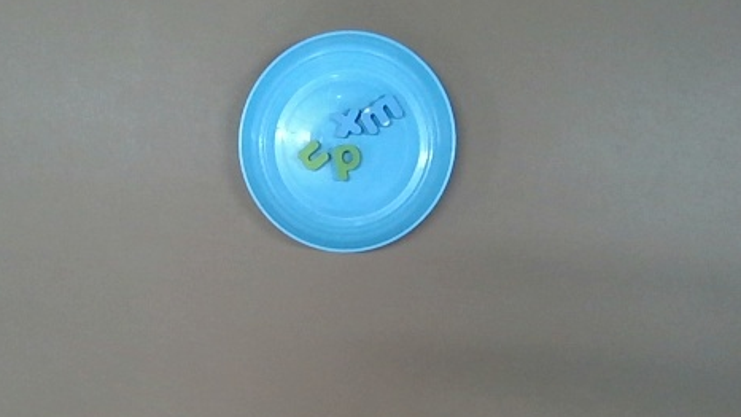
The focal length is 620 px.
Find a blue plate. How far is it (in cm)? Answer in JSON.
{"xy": [417, 198], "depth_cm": 58.0}
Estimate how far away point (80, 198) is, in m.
0.614
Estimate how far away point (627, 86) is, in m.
0.567
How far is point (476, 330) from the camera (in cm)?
61.6
